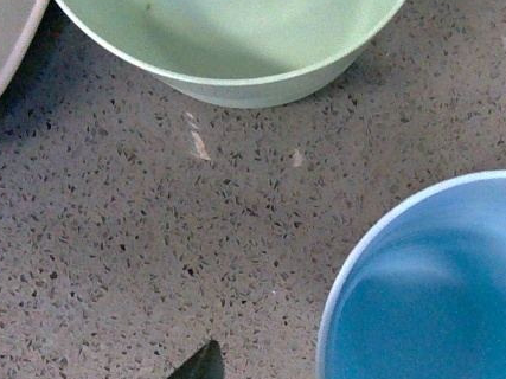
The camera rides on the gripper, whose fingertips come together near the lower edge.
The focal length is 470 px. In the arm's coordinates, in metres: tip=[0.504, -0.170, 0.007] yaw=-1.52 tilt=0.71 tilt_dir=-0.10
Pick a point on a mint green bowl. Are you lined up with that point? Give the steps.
Mint green bowl: pixel (230, 25)
Where the gripper would land if it went straight down: (320, 355)
Error right in the image ≈ -0.038 m
Error up in the image ≈ 0.121 m
Image right, in the arm's axes = (cos(yaw), sin(yaw)) = (cos(-1.52), sin(-1.52)) = (0.051, -0.999)
Image up, in the arm's axes = (-sin(yaw), cos(yaw)) = (0.999, 0.051)
Move = error right * image right + error up * image up = -0.038 * (0.051, -0.999) + 0.121 * (0.999, 0.051) = (0.119, 0.044) m
New position = tip + move = (0.504, -0.170) + (0.119, 0.044) = (0.623, -0.126) m
Length of the move = sqrt(0.119^2 + 0.044^2) = 0.127 m
Lined up (within 0.02 m)? 0.127 >= 0.02, so no
